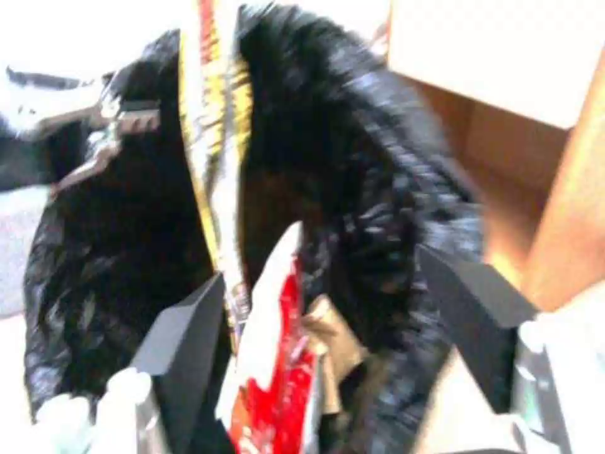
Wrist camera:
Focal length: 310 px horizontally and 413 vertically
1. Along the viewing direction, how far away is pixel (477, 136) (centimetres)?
82.3 centimetres
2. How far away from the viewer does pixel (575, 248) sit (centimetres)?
47.9 centimetres
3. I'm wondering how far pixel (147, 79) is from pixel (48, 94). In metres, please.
0.062 metres
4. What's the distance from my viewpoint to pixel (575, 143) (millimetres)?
378 millimetres
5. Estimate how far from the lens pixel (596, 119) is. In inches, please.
14.8 inches
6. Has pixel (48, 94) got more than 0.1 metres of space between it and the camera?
yes
